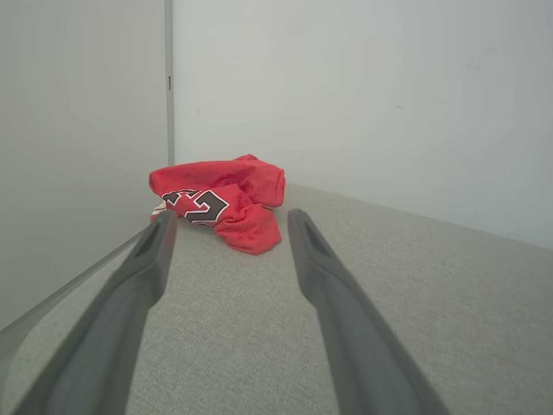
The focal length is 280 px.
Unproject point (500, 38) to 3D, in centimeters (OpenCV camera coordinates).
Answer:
(40.8, -30.9, 52.9)

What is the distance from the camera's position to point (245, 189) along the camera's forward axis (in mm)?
406

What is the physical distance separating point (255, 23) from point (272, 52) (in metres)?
0.082

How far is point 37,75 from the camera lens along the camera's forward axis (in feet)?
1.493

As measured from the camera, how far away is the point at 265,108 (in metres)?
0.734

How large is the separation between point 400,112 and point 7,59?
761 millimetres

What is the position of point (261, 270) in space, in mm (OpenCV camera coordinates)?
(-19, 74, 333)

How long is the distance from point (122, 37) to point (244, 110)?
343mm

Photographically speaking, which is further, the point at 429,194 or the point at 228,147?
the point at 228,147

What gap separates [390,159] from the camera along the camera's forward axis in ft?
2.231

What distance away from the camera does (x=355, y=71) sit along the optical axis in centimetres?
63.3

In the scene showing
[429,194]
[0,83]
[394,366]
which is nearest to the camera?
[394,366]

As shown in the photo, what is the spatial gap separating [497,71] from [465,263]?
1.315 feet

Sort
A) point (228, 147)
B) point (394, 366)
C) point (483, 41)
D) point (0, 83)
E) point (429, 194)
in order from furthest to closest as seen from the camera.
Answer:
point (228, 147) → point (429, 194) → point (483, 41) → point (0, 83) → point (394, 366)

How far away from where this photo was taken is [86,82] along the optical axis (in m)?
0.551

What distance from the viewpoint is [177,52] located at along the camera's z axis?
759 mm

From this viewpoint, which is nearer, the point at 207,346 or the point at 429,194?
the point at 207,346

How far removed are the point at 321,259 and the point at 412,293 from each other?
0.960 ft

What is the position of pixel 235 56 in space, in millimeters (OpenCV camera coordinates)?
(-105, -393, 707)

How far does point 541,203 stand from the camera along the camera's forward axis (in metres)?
0.610

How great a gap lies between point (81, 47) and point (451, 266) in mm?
759

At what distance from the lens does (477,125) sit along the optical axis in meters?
0.595

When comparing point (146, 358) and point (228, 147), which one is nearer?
point (146, 358)
